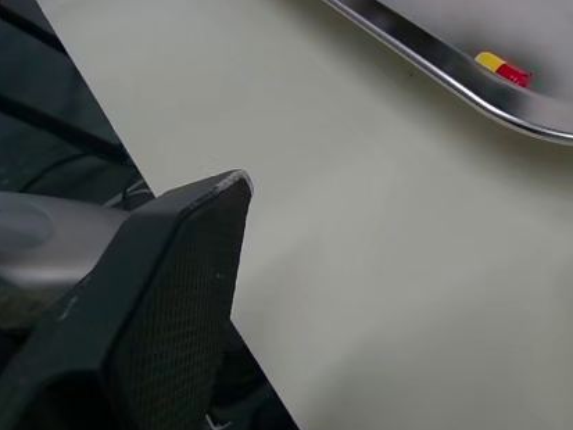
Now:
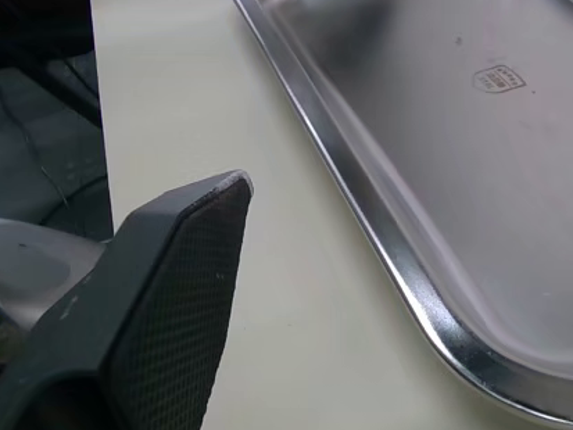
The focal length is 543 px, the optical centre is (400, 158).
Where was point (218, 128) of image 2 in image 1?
[190, 12]
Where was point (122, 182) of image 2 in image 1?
[106, 79]
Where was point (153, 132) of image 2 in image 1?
[121, 30]
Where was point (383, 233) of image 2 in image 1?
[406, 38]
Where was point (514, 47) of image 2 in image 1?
out of view
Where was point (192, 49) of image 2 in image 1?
out of view
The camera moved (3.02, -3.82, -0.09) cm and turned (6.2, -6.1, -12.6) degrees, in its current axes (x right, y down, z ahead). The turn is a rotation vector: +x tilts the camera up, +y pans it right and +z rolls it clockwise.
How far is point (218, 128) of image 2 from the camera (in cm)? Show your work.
Same point in image 1: (190, 12)
Lens distortion: small
With the camera's turn undone = (190, 12) rotated by (-6.2, 6.1, 12.6) degrees = (286, 43)
Disparity in y = 43 - 128 = -85 px
Pixels from centre = 43 - 158 = -115 px
Depth = (focal length × move down - pixels from centre × move ahead) / disparity = (543 × (-3.82) - (-115) × (-0.09)) / (-85) = (-2074.26 - 10.35) / (-85) = -2084.61 / (-85) = 24.5 cm
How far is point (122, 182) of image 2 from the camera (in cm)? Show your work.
Same point in image 1: (106, 79)
Lens distortion: small
With the camera's turn undone = (106, 79) rotated by (-6.2, 6.1, 12.6) degrees = (196, 88)
Disparity in y = 88 - 182 = -94 px
Pixels from centre = 88 - 158 = -70 px
Depth = (focal length × move down - pixels from centre × move ahead) / disparity = (543 × (-3.82) - (-70) × (-0.09)) / (-94) = (-2074.26 - 6.3) / (-94) = -2080.56 / (-94) = 22.1 cm
